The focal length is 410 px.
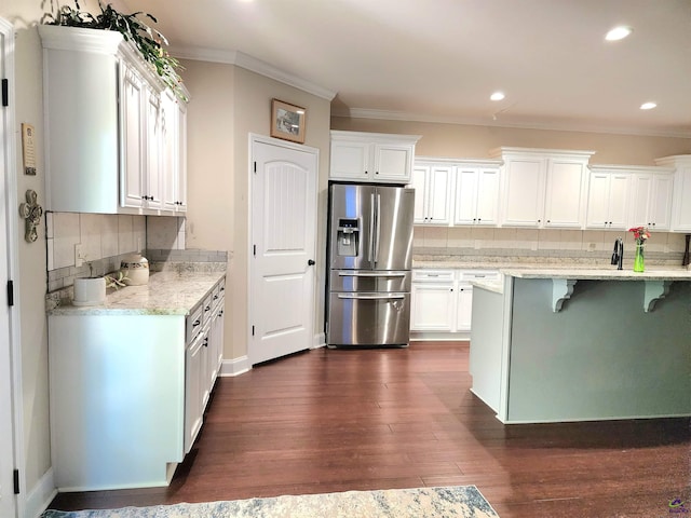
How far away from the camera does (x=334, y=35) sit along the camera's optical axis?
119 inches

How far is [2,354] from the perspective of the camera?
161 cm

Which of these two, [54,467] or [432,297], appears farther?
[432,297]

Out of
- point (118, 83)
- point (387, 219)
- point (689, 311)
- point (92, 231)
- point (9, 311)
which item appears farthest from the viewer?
point (387, 219)

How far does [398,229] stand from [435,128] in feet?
5.49

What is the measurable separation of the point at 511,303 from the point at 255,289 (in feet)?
7.13

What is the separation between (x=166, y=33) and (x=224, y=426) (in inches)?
114

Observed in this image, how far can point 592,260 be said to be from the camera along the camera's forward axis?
561cm

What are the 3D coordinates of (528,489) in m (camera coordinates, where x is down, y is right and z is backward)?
(1.19, 0.94, -2.13)

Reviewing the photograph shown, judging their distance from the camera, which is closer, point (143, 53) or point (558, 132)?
point (143, 53)

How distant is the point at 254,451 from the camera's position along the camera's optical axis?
2391 mm

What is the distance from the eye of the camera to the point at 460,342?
4895 millimetres

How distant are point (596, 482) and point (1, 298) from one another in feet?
9.63

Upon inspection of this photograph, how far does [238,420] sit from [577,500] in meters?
2.00

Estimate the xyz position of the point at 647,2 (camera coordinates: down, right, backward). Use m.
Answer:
(-1.53, 1.80, -2.46)

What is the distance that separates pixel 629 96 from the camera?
13.8 feet

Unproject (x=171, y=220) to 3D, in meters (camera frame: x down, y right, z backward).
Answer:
(-0.32, -1.47, -3.49)

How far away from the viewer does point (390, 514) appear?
1887 mm

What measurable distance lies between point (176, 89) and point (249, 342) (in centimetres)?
215

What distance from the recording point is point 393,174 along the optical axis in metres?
4.62

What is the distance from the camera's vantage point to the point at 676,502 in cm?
205

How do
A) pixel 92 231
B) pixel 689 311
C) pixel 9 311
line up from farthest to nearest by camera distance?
pixel 689 311, pixel 92 231, pixel 9 311

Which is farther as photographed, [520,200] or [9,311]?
[520,200]
